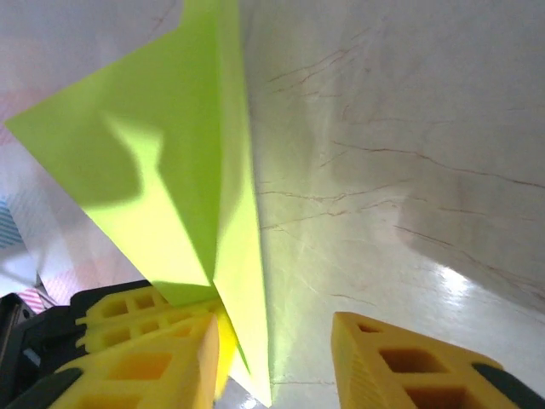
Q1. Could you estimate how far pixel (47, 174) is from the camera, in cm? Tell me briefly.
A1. From where the picture was taken, pixel (47, 174) is about 32.7 cm away.

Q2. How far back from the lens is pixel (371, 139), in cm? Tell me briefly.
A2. Pixel (371, 139) has a depth from the camera of 10.0 cm.

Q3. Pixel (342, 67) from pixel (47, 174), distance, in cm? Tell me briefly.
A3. A straight line from pixel (342, 67) to pixel (47, 174) would be 33.2 cm long.

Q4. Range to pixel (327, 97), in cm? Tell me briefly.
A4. Pixel (327, 97) appears at a camera distance of 10.5 cm.

